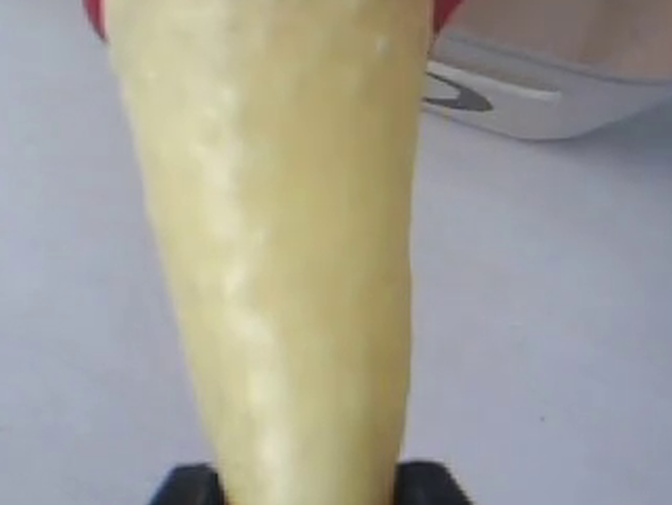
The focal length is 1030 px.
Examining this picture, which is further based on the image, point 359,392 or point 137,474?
point 137,474

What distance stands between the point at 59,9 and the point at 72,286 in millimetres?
97

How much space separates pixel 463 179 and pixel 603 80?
10.4 cm

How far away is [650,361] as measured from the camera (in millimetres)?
351

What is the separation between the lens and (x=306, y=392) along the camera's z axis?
0.320ft

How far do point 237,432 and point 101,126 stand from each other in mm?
278

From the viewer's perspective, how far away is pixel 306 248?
0.330 ft

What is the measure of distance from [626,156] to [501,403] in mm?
94

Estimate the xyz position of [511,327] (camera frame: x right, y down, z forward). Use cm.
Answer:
(6.0, 2.6, 35.3)

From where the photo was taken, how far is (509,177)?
0.356 meters

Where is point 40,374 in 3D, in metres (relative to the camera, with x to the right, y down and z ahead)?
(-0.103, 0.042, 0.357)

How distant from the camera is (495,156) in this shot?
1.169 feet

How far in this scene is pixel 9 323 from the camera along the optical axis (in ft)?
1.175

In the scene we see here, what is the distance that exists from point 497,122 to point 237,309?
0.252 metres

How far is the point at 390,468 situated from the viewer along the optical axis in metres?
0.101

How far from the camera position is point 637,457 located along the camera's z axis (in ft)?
1.147

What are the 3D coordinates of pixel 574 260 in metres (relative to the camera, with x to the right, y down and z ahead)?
(0.081, 0.003, 0.354)

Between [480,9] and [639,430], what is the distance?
0.152 metres

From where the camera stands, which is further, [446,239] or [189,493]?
[446,239]

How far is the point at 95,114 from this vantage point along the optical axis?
36.0cm

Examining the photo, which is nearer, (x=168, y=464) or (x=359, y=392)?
(x=359, y=392)
